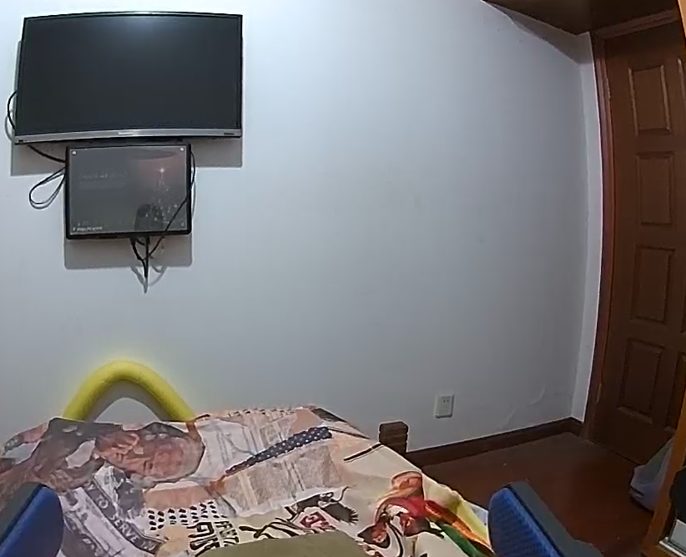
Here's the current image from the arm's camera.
Q: Compared with the spot at pixel (451, 416), is the spot at pixel (153, 159) farther from the camera? Answer yes or no.
A: No.
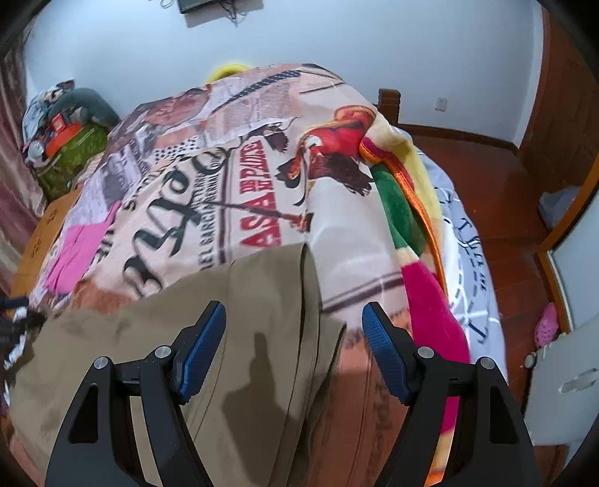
Q: Compared with the spot at pixel (399, 97), is the spot at pixel (206, 178) farther from the camera? Answer yes or no.
A: No.
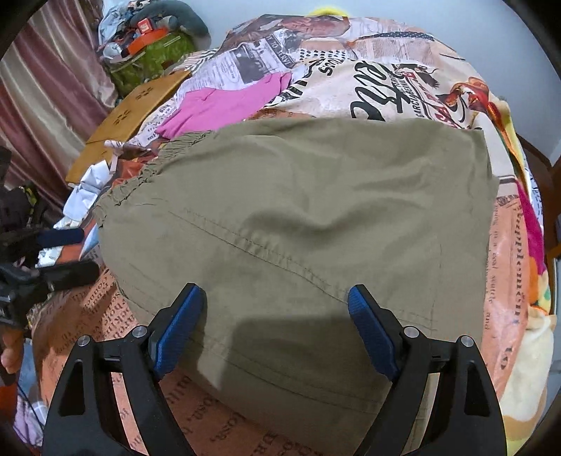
Q: Compared with the spot at pixel (225, 390), is the spot at pixel (420, 176) farther from the camera? Answer yes or no.
A: Yes.
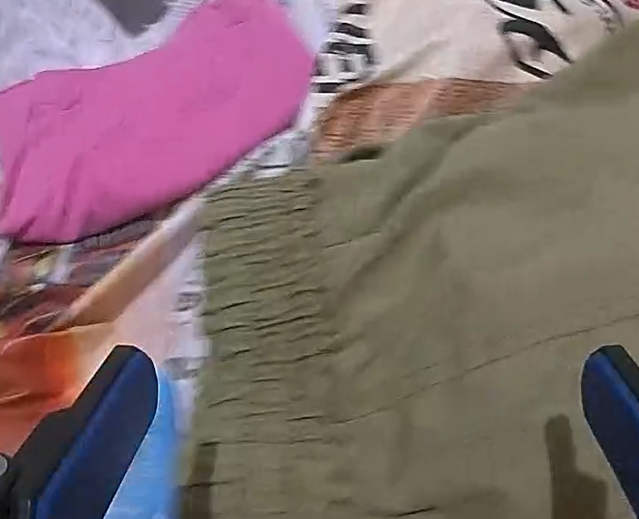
Q: Compared with the spot at pixel (612, 292), is the spot at pixel (596, 63) farther from the camera? Answer yes or no.
A: Yes.
